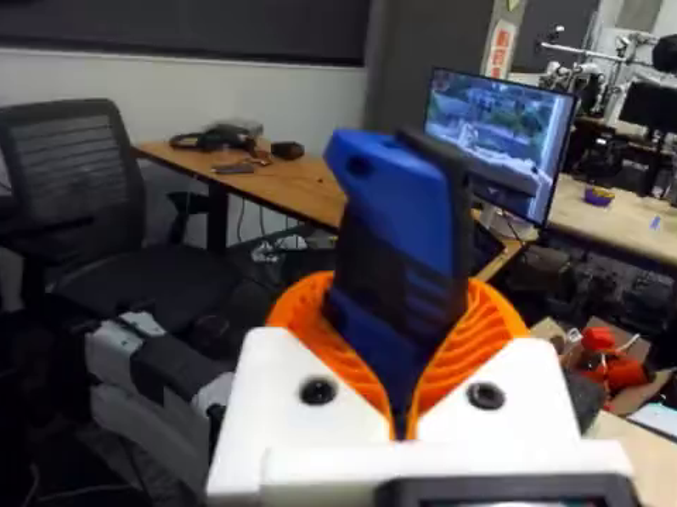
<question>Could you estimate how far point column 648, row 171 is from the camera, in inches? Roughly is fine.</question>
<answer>Maybe 157 inches.</answer>
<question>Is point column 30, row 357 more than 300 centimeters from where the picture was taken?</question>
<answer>no</answer>
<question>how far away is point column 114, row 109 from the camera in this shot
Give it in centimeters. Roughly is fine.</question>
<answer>186 centimeters.</answer>
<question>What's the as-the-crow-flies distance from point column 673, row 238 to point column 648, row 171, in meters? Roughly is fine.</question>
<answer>Around 2.44 meters, point to point.</answer>
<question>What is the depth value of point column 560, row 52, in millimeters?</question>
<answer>Looks like 5109 millimeters.</answer>
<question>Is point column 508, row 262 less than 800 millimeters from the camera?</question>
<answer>no</answer>
